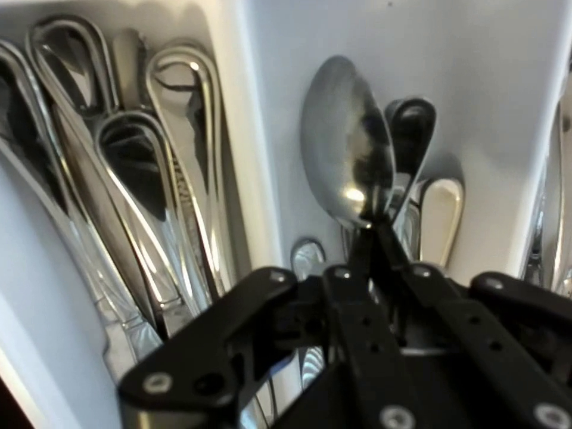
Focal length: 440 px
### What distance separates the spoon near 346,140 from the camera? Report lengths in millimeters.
148 millimeters

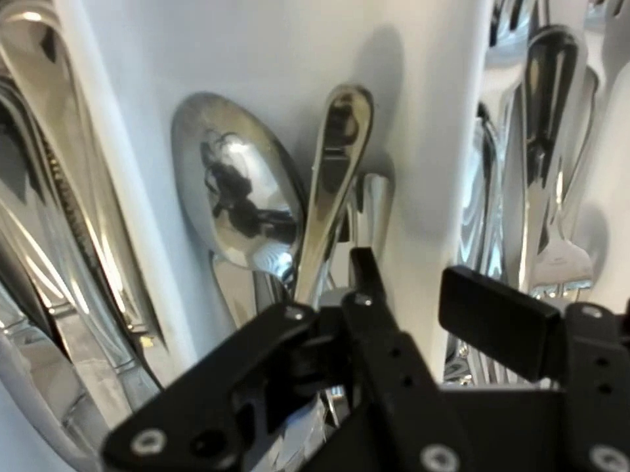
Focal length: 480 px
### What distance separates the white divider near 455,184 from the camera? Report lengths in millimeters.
149 millimeters

